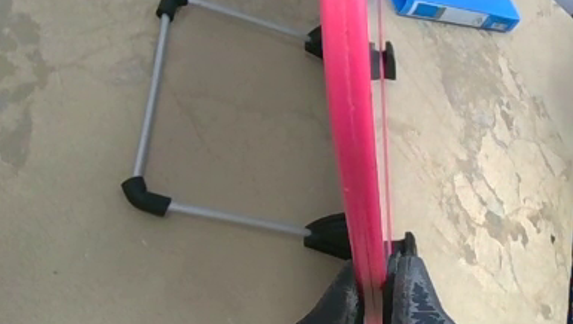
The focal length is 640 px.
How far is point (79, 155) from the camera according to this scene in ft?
1.135

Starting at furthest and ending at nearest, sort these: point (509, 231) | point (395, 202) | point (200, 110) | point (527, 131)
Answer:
point (527, 131) → point (509, 231) → point (395, 202) → point (200, 110)

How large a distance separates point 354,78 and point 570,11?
2.708ft

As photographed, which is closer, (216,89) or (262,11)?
(216,89)

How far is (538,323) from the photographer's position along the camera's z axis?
45.2 cm

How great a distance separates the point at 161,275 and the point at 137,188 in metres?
0.046

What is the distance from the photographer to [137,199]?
0.342 meters

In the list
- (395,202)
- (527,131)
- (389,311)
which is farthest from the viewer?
(527,131)

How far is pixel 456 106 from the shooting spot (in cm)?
53.3

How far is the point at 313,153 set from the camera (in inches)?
16.76

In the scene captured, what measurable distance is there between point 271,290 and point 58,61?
0.165 metres

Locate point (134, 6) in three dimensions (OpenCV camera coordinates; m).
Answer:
(-0.088, -0.093, 0.411)

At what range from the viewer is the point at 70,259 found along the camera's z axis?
0.318m

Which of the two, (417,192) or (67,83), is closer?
(67,83)

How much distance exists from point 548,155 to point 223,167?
1.109 feet

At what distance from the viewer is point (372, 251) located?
4.53 inches

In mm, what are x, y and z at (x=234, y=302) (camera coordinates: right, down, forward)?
(-25, 73, 345)

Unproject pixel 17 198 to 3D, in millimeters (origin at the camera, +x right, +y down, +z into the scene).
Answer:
(-119, 17, 321)

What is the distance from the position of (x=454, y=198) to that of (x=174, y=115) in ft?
0.708

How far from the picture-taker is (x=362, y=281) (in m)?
0.121

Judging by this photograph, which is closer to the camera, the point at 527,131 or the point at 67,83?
the point at 67,83

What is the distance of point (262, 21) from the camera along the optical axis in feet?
1.505

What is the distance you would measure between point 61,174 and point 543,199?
38.6 centimetres
